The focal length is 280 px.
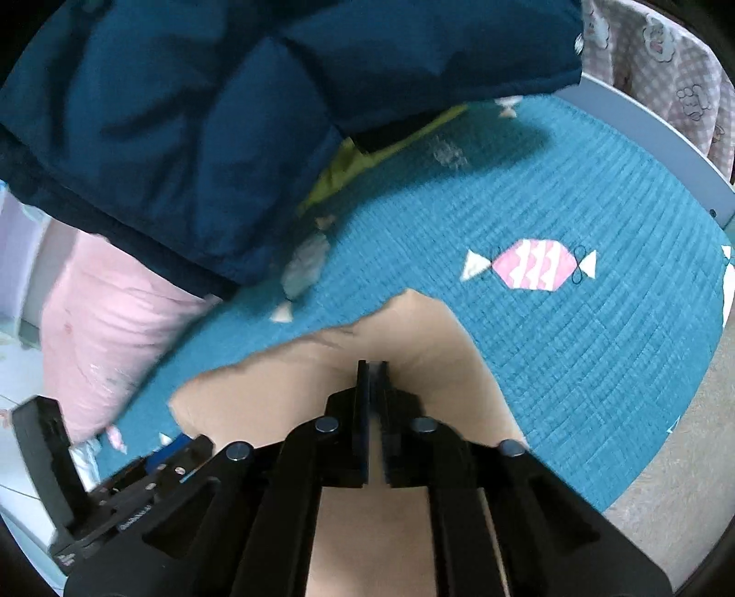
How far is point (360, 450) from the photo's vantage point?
2.90 inches

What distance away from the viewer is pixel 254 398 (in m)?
0.142

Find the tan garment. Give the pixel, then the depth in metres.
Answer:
[414, 331], 0.133 metres

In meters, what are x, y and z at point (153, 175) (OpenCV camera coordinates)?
(-0.149, -0.087, 0.144)

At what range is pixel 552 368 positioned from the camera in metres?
0.231

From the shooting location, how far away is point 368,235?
36.3cm

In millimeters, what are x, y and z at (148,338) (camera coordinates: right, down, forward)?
(-369, 63, 376)

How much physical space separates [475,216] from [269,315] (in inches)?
11.52

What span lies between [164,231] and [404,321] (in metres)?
0.192

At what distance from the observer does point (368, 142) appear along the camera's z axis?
0.378 meters

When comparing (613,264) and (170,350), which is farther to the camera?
(170,350)

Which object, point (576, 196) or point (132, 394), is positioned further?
point (132, 394)

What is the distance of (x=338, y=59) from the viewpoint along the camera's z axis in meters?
0.175

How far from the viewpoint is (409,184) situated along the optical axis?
1.226 feet

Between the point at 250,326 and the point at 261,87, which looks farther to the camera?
the point at 250,326

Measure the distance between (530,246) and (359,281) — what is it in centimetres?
20.3

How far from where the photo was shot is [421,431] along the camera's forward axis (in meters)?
0.077

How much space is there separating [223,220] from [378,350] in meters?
0.168
